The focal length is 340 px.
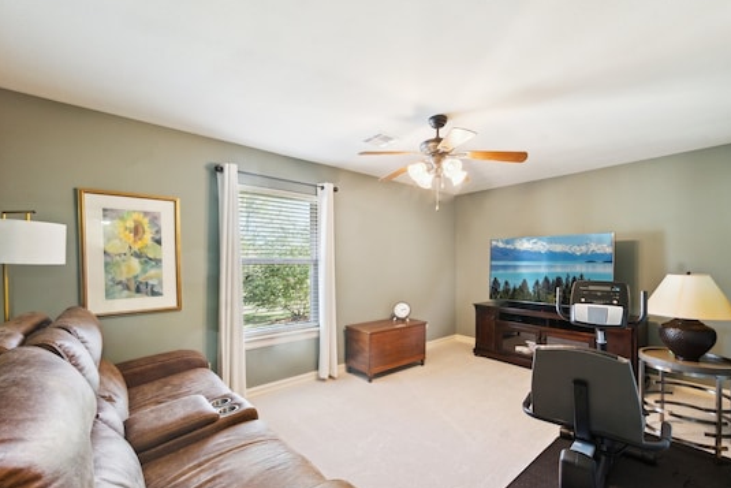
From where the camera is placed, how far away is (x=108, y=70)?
2.28m

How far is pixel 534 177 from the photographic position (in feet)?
14.8

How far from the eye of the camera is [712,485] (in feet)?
5.98

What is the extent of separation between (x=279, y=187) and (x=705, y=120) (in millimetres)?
3869

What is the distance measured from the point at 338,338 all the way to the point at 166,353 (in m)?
1.87

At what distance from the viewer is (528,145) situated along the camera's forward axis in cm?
337

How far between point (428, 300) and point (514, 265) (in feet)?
4.52

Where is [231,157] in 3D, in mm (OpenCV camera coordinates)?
(-1286, -825, 3516)

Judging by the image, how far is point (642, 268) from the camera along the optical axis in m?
3.68

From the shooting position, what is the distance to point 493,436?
8.18 ft

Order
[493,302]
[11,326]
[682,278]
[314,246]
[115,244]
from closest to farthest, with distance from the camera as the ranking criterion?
[11,326] → [682,278] → [115,244] → [314,246] → [493,302]

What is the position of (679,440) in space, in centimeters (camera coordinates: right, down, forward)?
(228, 143, 225)

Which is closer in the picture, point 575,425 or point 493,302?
point 575,425

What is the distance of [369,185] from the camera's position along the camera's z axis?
4558 mm

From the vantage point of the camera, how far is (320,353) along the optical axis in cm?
392

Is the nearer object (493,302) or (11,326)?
(11,326)

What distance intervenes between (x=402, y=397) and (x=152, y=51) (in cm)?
327

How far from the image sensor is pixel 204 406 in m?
1.80

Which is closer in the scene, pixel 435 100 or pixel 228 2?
pixel 228 2

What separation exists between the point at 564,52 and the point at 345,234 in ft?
9.59

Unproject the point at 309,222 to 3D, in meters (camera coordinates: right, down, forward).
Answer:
(-0.63, -0.24, 4.06)

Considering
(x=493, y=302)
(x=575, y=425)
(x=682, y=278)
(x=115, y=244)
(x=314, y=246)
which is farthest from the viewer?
(x=493, y=302)

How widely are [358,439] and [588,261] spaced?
3.16m
